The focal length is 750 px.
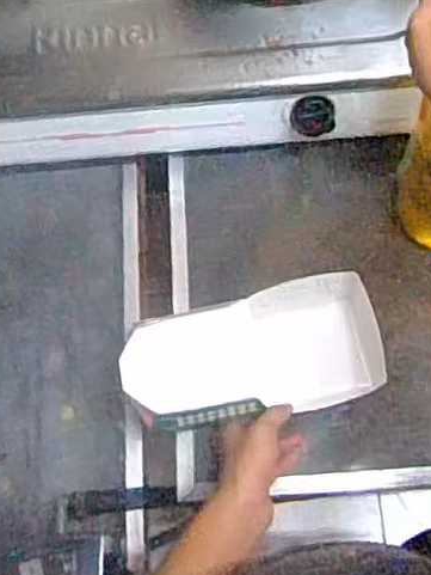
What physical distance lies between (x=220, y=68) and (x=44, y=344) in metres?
0.341

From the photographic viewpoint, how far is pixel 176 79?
30.58 inches

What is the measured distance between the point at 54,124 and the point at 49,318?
20.3 centimetres

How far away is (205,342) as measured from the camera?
700 millimetres

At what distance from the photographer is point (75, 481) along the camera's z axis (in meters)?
0.729

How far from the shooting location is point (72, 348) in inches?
31.21

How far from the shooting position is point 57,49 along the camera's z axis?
30.05 inches

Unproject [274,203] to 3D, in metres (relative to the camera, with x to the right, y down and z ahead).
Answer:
(0.063, -0.089, 0.802)

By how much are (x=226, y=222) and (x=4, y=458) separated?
1.083 feet

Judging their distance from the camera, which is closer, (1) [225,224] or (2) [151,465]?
(2) [151,465]

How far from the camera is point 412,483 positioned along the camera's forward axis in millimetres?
727

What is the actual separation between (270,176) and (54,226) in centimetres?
24.6

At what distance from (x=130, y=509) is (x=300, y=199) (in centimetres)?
35.7

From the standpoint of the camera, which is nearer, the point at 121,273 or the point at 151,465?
the point at 151,465

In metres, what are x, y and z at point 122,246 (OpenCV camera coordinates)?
(-0.101, -0.044, 0.817)

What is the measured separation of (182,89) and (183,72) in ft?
0.055

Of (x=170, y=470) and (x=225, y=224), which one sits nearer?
(x=170, y=470)

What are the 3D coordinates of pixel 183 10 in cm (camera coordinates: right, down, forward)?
(-3.3, -28.2, 76.6)

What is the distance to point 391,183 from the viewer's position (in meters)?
0.764

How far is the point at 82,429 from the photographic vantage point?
0.754 metres

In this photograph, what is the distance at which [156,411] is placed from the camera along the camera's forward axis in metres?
0.660
